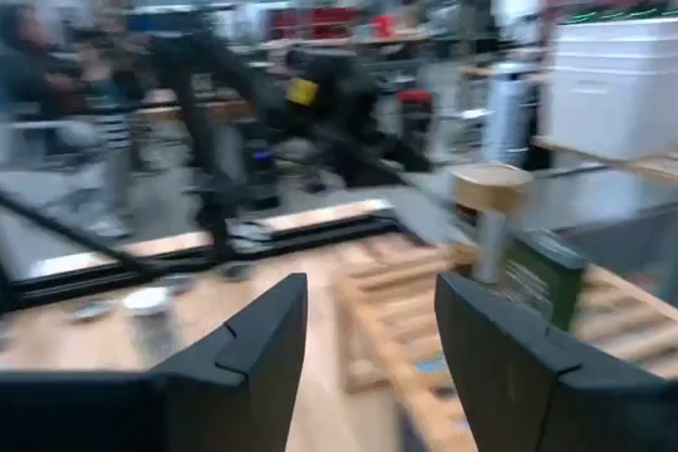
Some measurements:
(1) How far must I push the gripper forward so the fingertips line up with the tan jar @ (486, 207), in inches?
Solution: Around 8.9 inches to go.
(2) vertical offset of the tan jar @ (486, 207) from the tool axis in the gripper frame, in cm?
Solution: The gripper should go 5.0 centimetres down.
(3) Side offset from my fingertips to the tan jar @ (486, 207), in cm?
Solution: I'd say 11.6 centimetres right.
